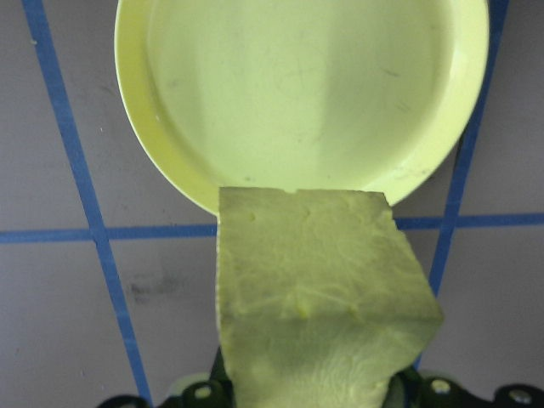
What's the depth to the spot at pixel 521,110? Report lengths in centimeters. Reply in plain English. About 22.2 cm.
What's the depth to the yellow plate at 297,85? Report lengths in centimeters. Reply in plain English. 21.0 cm or so.
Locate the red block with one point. I can't see the red block here.
